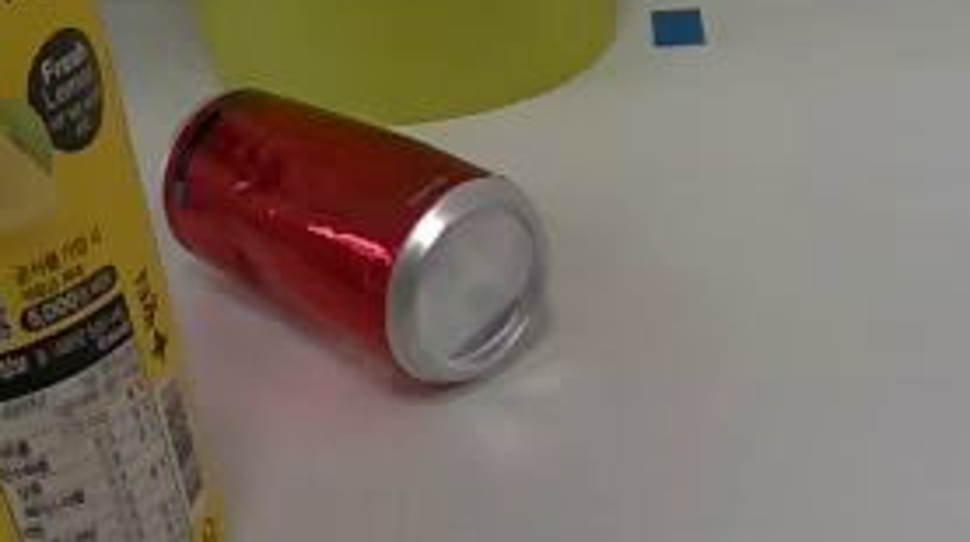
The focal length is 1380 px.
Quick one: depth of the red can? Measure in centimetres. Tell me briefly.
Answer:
Estimated at 31.6 cm.
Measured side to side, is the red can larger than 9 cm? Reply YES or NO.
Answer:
NO.
